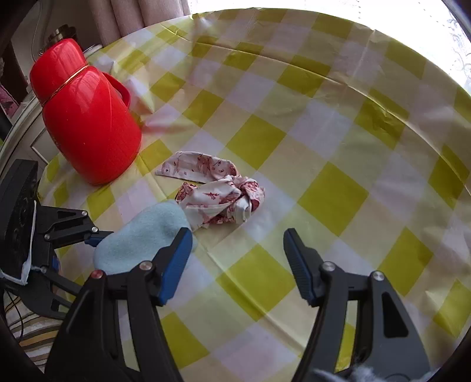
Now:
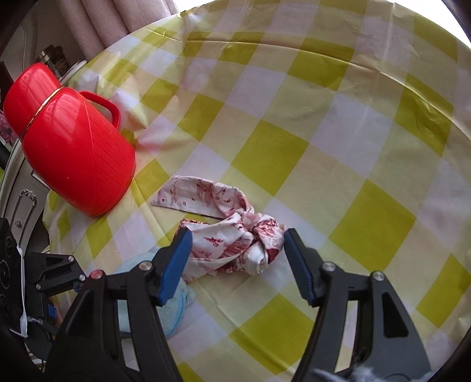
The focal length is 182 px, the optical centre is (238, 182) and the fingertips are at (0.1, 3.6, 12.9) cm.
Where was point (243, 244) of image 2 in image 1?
[233, 197]
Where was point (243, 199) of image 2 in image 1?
[234, 168]
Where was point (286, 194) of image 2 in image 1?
[266, 168]
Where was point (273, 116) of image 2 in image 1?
[261, 112]
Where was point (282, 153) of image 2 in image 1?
[266, 140]
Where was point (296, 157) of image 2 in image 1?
[276, 143]
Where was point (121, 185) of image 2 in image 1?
[127, 159]
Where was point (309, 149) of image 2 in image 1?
[286, 138]
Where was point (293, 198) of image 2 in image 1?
[272, 172]
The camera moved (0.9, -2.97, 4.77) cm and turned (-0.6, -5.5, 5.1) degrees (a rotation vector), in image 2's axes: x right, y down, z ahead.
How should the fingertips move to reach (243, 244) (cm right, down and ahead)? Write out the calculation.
Same point in image 1: (233, 197)
Lens distortion: small
Without the rotation = (233, 197) rotated by (0.6, 5.5, -5.1) degrees = (252, 195)
Parallax in y = 195 − 244 = -49 px
Pixels from centre = 195 − 182 = 13 px
Depth = (focal length × move down − pixels from centre × move ahead) ÷ parallax = (182 × (-2.97) − 13 × 4.77) ÷ (-49) = (-540.54 − 62.01) ÷ (-49) = -602.55 ÷ (-49) = 12.3 cm
Right of the camera = (x − centre x) × depth ÷ focal length = (243 − 238) × 12.3 ÷ 182 = 0.3 cm
Down from the camera = (y − centre y) × depth ÷ focal length = (244 − 182) × 12.3 ÷ 182 = 4.2 cm
Offset = (right, down, depth) − fingertips = (0.3, 4.2, 12.3) − (0.1, 3.6, 12.9) = (0.2, 0.6, -0.6) cm
Would the fingertips close on that exact spot? yes
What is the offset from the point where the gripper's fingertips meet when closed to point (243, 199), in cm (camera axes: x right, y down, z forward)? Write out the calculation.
Same point in image 1: (234, 168)
Lens distortion: small
Without the rotation = (234, 168) rotated by (0.6, 5.5, -5.1) degrees = (250, 166)
Parallax in y = 166 − 199 = -33 px
Pixels from centre = 166 − 182 = -16 px
Depth = (focal length × move down − pixels from centre × move ahead) ÷ parallax = (182 × (-2.97) − (-16) × 4.77) ÷ (-33) = (-540.54 − (-76.32)) ÷ (-33) = -464.22 ÷ (-33) = 14.1 cm
Right of the camera = (x − centre x) × depth ÷ focal length = (243 − 238) × 14.1 ÷ 182 = 0.4 cm
Down from the camera = (y − centre y) × depth ÷ focal length = (199 − 182) × 14.1 ÷ 182 = 1.3 cm
Offset = (right, down, depth) − fingertips = (0.4, 1.3, 14.1) − (0.1, 3.6, 12.9) = (0.3, -2.3, 1.2) cm
Would the fingertips close on that exact spot? no
